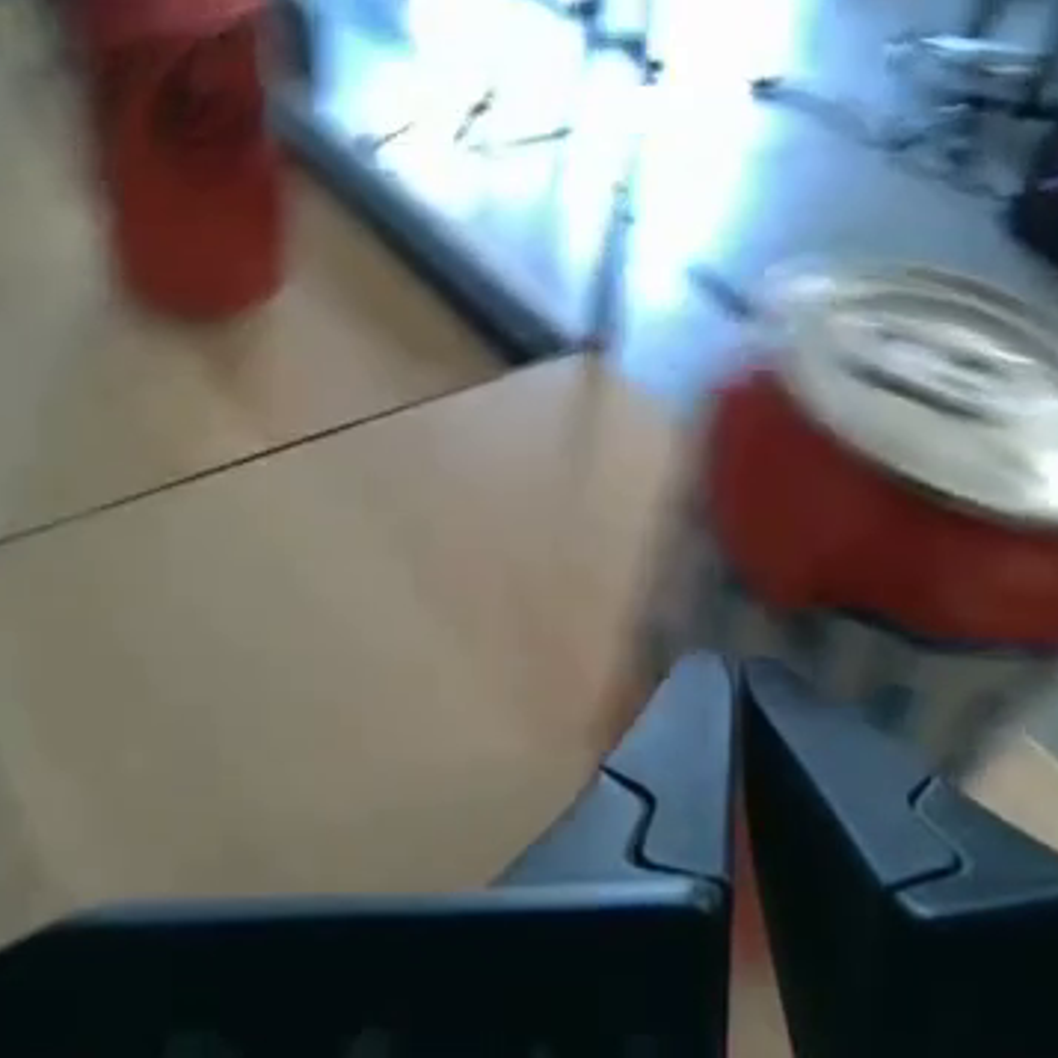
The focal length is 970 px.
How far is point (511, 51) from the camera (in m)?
2.864
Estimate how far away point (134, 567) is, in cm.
22.3
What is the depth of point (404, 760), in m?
0.205
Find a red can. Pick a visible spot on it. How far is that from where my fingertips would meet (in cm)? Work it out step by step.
Where the fingertips would meet: at (757, 691), depth ~ 10.9 cm
Red can: at (167, 40), depth ~ 28.5 cm
Ahead = object depth - fingertip depth = 28.5 - 10.9 = 17.6 cm
Right of the fingertips ~ -15.9 cm
Down from the fingertips ~ -16.4 cm
Total distance = sqrt(ahead**2 + right**2 + down**2) = sqrt(17.6**2 + (-15.9)**2 + (-16.4)**2) = 28.8 cm
